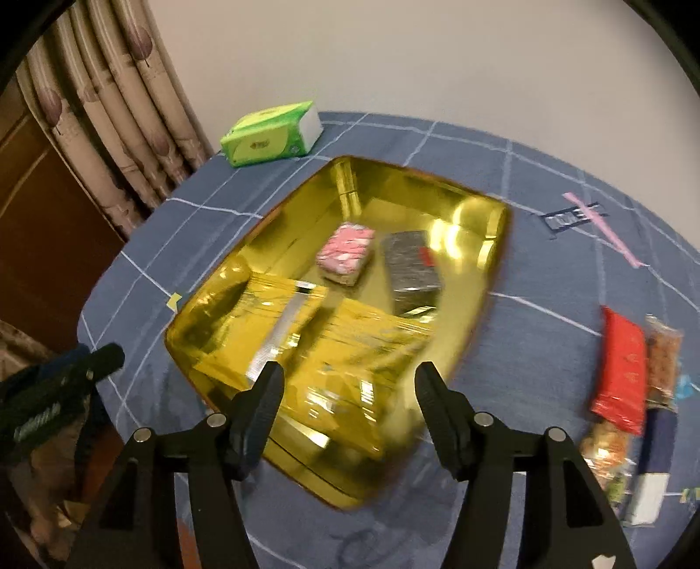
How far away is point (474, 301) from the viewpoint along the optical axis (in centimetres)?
19.5

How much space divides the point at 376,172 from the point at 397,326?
0.150m

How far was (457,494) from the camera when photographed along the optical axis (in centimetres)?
12.7

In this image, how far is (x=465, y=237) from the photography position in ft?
0.743

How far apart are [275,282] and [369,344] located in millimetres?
92

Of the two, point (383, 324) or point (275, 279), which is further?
point (275, 279)

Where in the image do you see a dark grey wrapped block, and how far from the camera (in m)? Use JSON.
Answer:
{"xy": [414, 267], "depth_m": 0.187}

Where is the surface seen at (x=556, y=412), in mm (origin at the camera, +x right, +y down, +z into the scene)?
(149, 83, 139)

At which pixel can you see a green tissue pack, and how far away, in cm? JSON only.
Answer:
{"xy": [271, 133], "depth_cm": 31.3}

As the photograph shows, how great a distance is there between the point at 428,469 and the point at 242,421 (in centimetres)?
12.7

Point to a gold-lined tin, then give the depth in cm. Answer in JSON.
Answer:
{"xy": [206, 306], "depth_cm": 18.9}

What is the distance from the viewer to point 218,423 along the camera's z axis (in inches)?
2.84

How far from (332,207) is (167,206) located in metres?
0.308

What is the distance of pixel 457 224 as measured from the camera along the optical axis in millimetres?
232

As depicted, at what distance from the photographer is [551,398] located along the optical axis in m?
0.145

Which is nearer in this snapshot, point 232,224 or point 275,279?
point 275,279

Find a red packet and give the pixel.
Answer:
(621, 372)

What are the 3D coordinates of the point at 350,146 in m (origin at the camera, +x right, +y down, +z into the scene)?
(0.000, -0.212, 0.339)

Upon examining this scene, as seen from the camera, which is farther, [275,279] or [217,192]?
[217,192]

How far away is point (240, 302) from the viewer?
0.207 meters

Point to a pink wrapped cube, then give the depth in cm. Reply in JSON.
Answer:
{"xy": [345, 252], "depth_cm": 20.6}

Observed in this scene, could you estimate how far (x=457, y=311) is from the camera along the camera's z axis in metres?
0.193
